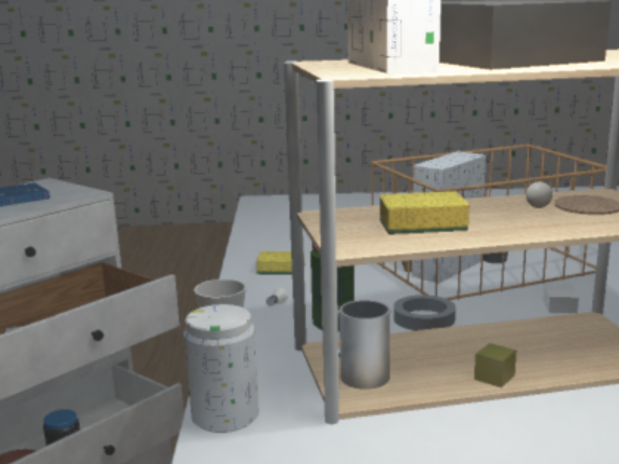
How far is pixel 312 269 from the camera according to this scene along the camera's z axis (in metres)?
1.315

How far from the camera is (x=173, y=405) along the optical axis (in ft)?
7.230

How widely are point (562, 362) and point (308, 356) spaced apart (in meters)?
0.379

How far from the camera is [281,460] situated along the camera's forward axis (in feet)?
3.182

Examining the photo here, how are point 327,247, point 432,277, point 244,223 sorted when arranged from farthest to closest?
point 244,223
point 432,277
point 327,247

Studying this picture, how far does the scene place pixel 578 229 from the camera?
1.084 meters

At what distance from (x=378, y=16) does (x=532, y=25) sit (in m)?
0.191

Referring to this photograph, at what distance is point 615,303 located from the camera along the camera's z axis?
4.634 ft

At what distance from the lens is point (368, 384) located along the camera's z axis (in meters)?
1.115

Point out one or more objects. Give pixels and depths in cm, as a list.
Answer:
- mug (365, 343): 109.7 cm
- block (560, 299): 137.2 cm
- sponge (423, 213): 107.9 cm

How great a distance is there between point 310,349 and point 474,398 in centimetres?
27.8

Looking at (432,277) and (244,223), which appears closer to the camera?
(432,277)

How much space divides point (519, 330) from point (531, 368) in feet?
0.454

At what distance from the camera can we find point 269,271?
5.266 ft

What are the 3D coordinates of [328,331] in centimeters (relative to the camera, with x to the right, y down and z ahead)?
(2.4, 12.5, 100.8)

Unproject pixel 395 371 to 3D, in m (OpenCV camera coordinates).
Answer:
(0.125, 0.203, 1.166)

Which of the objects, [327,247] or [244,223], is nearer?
[327,247]

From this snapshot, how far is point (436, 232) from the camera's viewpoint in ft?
3.570
